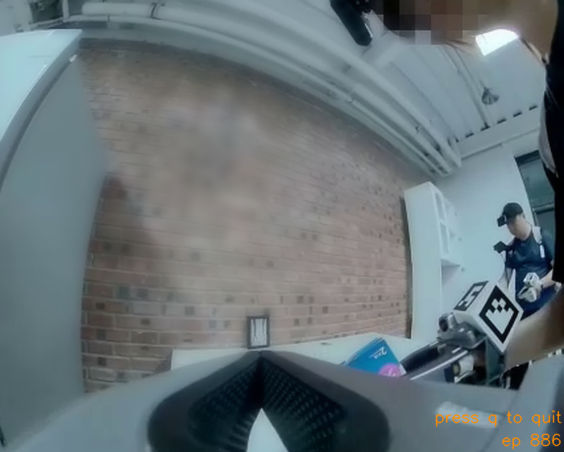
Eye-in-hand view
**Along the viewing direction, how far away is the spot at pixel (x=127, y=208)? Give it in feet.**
2.3 feet

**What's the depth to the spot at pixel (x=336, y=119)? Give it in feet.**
5.3 feet

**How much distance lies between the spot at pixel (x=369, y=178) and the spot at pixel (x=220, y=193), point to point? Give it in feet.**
4.1 feet

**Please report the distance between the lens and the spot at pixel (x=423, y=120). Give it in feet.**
5.5 feet

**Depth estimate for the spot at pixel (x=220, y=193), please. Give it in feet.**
3.1 feet

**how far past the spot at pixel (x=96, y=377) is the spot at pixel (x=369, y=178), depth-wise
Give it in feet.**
3.9 feet

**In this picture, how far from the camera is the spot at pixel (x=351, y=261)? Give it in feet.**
4.2 feet

